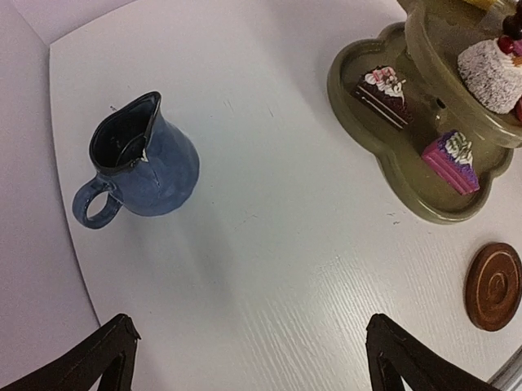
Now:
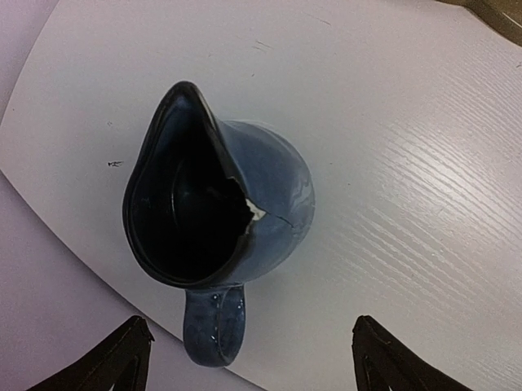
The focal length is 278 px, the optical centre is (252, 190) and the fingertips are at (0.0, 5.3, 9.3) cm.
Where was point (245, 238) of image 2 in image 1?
[132, 161]
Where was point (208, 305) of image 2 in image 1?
[100, 185]
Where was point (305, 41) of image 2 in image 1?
[252, 117]
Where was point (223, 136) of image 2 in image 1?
[155, 121]
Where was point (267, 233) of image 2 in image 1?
[143, 170]
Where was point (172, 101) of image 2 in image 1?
[149, 96]
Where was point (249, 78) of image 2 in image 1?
[208, 116]
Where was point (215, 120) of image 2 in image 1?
[157, 113]
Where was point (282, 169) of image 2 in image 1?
[173, 157]
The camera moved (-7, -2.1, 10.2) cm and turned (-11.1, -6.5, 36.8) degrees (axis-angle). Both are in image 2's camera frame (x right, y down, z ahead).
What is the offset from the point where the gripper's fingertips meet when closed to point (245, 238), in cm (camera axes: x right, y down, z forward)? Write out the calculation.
Match in image 1: (132, 161)
Lens distortion: too large to triangulate
Estimated depth ≈ 8.9 cm
Right of the camera = (x − centre x) × depth ÷ focal length = (245 − 252) × 8.9 ÷ 278 = -0.2 cm
Down from the camera = (y − centre y) × depth ÷ focal length = (238 − 190) × 8.9 ÷ 278 = 1.5 cm
Offset = (right, down, depth) − fingertips = (-0.2, 1.5, 8.9) − (0.0, 5.3, 9.3) = (-0.2, -3.8, -0.4) cm
Is that point where the fingertips would close? no
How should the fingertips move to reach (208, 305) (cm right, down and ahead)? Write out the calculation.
Match in image 1: (100, 185)
Lens distortion: too large to triangulate
Estimated depth ≈ 10.2 cm
Right of the camera ≈ -1.8 cm
Down from the camera ≈ 4.6 cm
Offset = (right, down, depth) − fingertips = (-1.8, 4.6, 10.2) − (0.0, 5.3, 9.3) = (-1.8, -0.7, 0.9) cm
Is that point where the fingertips would close? maybe
